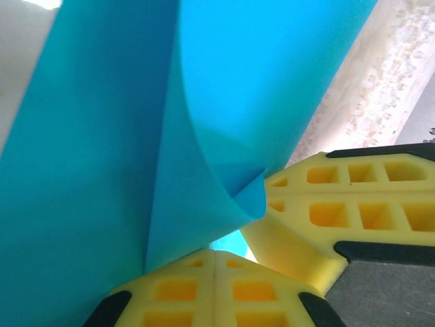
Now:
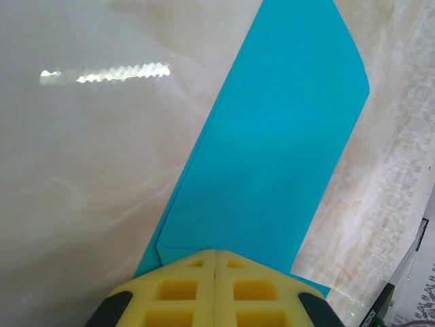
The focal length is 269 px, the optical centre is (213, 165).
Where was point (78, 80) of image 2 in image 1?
out of view
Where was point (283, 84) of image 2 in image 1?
out of view
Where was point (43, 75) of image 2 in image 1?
out of view
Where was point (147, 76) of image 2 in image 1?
out of view
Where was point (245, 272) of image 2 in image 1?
moved
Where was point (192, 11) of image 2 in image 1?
out of view
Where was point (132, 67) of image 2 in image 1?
out of view
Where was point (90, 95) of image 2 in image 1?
out of view
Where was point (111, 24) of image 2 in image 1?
out of view
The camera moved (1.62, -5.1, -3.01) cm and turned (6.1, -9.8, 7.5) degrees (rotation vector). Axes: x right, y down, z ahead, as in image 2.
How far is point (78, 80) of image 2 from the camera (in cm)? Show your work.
Match in image 1: out of view, so can't triangulate
Depth: about 5.0 cm
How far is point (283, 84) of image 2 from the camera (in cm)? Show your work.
Match in image 1: out of view, so can't triangulate
Depth: about 9.2 cm
